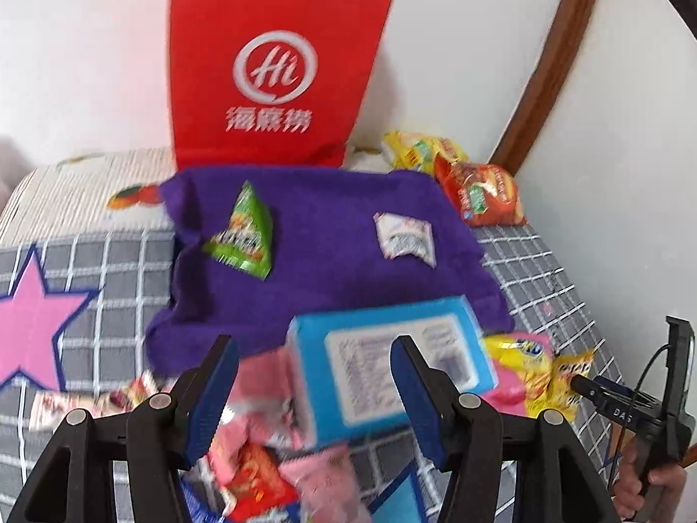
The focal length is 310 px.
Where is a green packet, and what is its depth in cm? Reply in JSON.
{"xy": [243, 246], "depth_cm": 27.5}
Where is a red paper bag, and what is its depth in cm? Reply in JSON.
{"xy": [274, 48], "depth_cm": 24.6}
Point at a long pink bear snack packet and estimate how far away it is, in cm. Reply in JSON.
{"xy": [334, 515], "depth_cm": 15.7}
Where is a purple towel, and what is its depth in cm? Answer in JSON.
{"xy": [329, 263], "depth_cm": 31.2}
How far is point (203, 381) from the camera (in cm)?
8.2
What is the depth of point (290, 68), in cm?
26.9
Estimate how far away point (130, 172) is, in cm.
35.1
